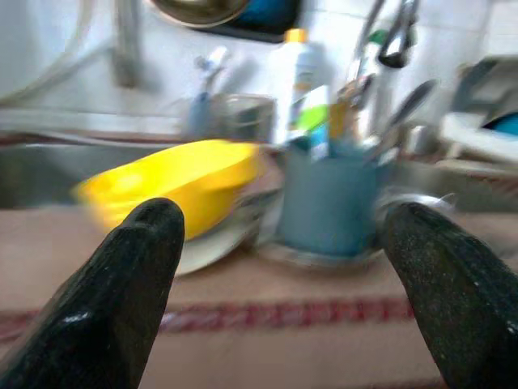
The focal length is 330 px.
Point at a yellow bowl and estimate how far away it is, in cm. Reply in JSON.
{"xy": [202, 174], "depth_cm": 21.4}
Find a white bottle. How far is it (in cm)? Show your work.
Pixel: (294, 66)
Endpoints: (294, 29), (294, 123)
Apparent span = 123 − 29 = 94 px
Actual span ≈ 17.8 cm
Depth = focal length × actual span ÷ apparent span = 330 × 17.8 ÷ 94 = 62.5 cm
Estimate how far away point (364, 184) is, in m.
0.228
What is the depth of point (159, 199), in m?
0.098
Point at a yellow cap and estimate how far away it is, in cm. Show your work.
Pixel: (295, 34)
Endpoints: (285, 35), (305, 35)
Apparent span = 305 − 285 = 20 px
Actual span ≈ 3.9 cm
Depth = focal length × actual span ÷ apparent span = 330 × 3.9 ÷ 20 = 64.3 cm
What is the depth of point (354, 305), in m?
0.231
